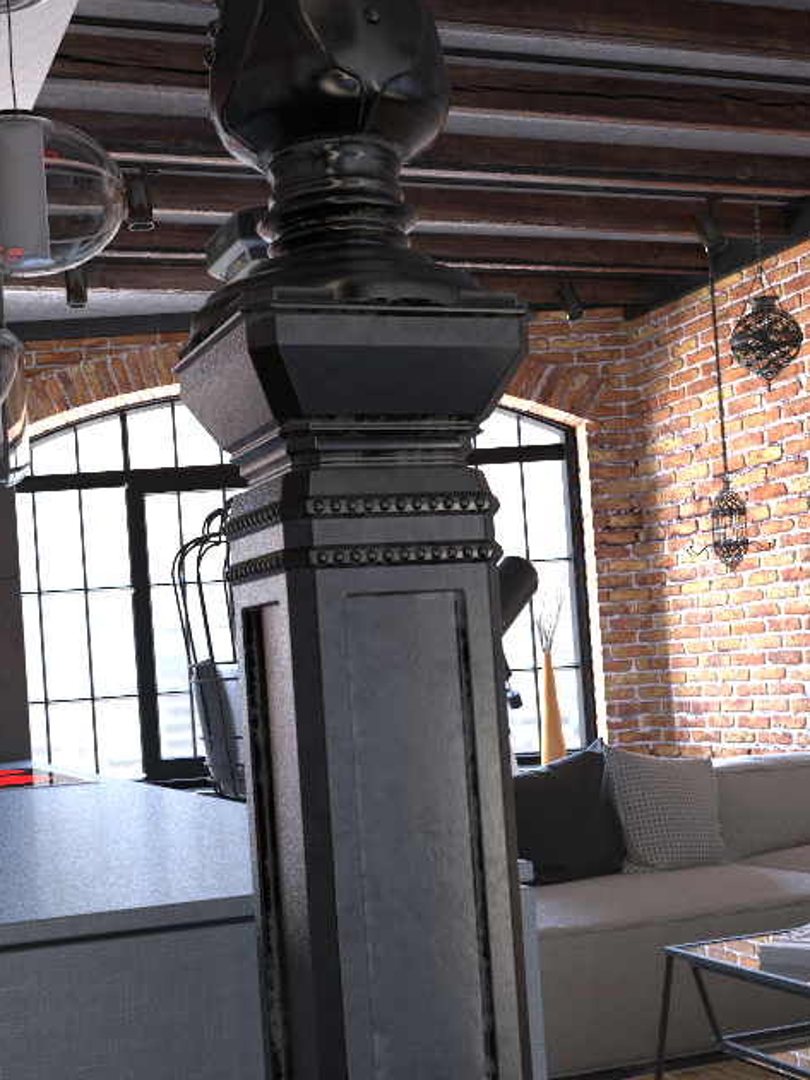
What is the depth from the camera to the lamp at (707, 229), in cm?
571.3
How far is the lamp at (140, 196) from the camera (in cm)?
497.6
